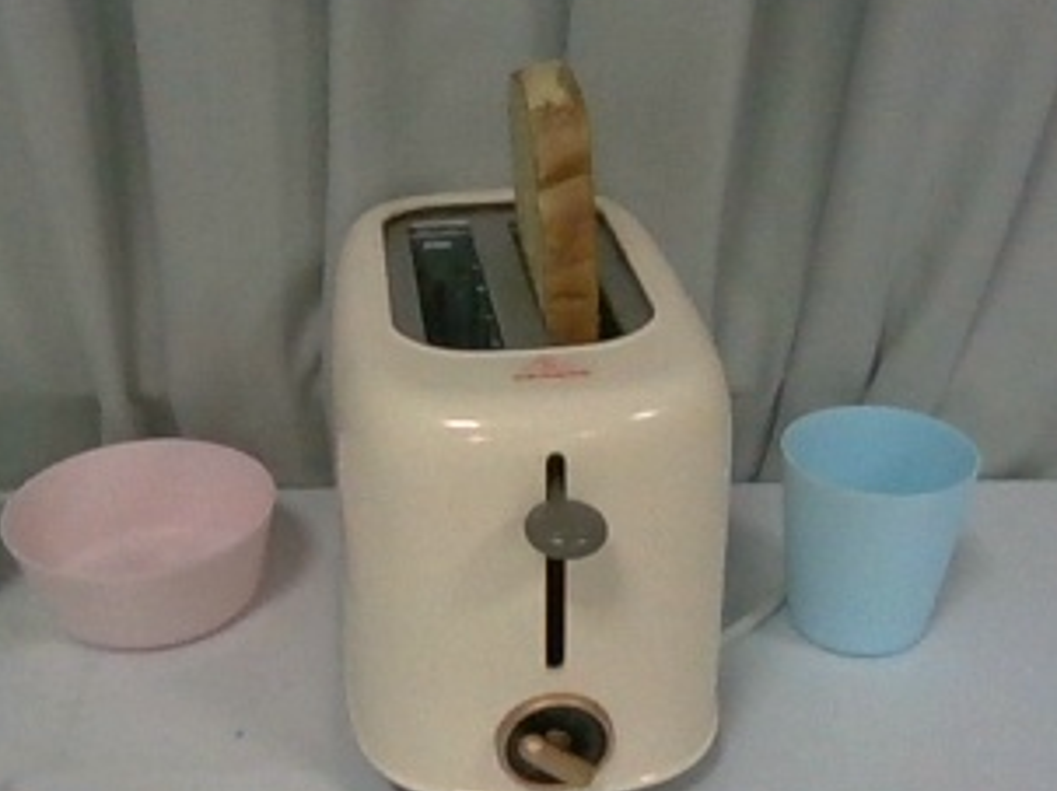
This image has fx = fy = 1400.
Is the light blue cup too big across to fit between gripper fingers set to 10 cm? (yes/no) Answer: no
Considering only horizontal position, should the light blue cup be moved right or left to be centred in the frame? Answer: left
